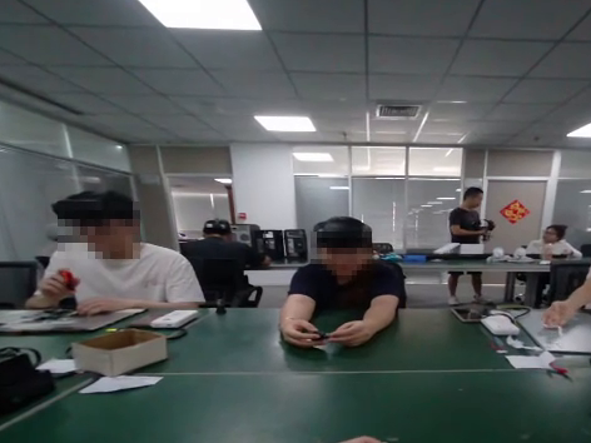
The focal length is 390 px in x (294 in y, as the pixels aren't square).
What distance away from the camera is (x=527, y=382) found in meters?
0.842

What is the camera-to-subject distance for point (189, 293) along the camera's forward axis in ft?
5.341

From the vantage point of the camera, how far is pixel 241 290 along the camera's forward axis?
2.916 meters

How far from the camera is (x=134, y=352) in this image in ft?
2.529

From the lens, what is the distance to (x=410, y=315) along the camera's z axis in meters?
1.246

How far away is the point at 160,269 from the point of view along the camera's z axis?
163.9 centimetres

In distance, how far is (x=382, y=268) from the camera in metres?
1.239

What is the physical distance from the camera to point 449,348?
0.938 meters

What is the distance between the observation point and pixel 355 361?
829 millimetres
